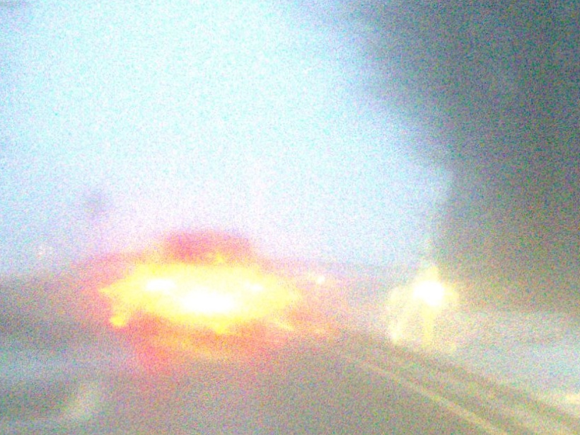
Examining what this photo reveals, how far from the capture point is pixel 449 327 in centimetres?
2781

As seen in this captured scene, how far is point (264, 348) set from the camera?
2989cm

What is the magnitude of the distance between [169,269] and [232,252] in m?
0.81

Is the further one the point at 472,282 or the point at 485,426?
the point at 472,282

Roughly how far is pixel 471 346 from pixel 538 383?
19.9ft

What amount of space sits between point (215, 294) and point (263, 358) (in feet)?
3.24

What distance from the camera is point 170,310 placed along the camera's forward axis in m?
30.0

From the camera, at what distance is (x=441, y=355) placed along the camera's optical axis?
27.8 m

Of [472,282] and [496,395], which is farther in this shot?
[472,282]

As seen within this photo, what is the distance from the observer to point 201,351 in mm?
29936

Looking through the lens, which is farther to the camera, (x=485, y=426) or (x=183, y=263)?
(x=183, y=263)

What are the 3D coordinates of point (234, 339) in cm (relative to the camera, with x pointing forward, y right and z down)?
(2996, -68, 150)

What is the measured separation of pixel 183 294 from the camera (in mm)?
30074

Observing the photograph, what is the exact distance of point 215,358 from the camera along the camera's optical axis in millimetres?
29951

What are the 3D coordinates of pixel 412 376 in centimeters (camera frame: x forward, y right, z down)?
(2418, 121, 158)

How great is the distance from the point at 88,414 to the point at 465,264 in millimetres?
10002

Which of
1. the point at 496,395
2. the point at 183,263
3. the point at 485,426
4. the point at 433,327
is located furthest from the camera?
the point at 183,263

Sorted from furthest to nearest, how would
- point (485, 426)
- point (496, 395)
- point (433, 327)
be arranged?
point (433, 327)
point (496, 395)
point (485, 426)

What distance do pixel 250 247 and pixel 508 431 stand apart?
498 inches

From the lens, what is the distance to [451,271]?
2792 cm

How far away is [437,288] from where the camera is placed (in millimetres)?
27963

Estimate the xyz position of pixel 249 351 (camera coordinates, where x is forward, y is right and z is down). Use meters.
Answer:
(30.01, -0.50, 1.64)

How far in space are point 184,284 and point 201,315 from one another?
0.45m
